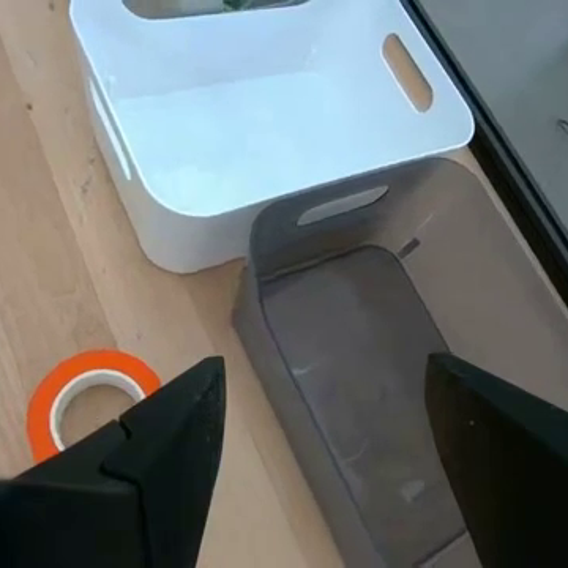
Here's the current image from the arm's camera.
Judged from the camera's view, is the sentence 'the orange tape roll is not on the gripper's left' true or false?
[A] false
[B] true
A
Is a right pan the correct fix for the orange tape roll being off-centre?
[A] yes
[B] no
B
